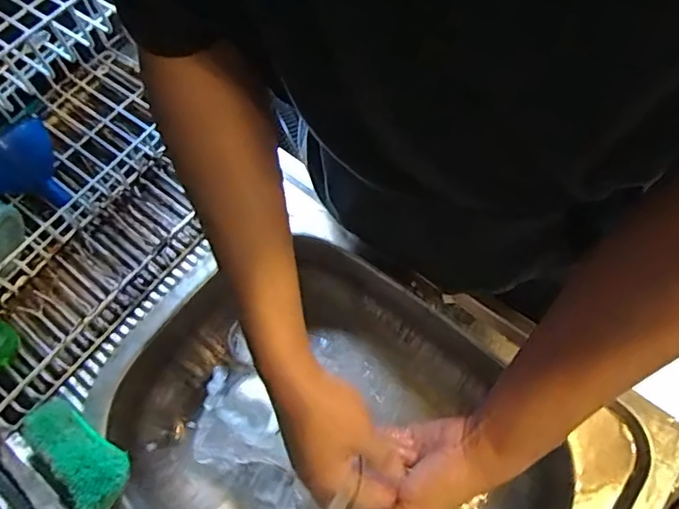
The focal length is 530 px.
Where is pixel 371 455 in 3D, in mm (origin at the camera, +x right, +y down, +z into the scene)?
(23, 153, 418)

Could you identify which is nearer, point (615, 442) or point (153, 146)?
point (615, 442)

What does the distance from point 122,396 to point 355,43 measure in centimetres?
45.8

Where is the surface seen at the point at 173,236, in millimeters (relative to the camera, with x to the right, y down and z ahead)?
(-200, -23, 632)

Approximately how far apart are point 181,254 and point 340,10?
0.372 metres

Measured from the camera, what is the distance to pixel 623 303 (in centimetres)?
36.4

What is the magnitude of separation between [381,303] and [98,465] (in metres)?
0.373

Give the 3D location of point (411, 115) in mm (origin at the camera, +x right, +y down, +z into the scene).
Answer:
(55, -107, 409)

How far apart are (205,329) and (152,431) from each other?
5.41 inches

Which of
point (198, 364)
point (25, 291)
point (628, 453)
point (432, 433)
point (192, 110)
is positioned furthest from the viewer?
point (198, 364)

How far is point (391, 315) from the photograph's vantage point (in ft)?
2.347

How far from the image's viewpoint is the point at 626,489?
0.552 meters

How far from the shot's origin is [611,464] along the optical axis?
1.852ft

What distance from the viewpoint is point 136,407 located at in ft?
2.085

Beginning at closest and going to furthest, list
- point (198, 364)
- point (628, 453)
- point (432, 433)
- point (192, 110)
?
point (192, 110) < point (432, 433) < point (628, 453) < point (198, 364)

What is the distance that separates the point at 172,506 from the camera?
0.642 metres

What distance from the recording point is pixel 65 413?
22.05 inches

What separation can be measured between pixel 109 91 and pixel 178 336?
369 millimetres

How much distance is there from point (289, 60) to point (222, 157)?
0.286ft

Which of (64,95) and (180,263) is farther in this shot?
(64,95)

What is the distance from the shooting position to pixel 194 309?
0.649m

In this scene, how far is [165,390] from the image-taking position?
0.668m

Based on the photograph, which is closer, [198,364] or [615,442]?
[615,442]
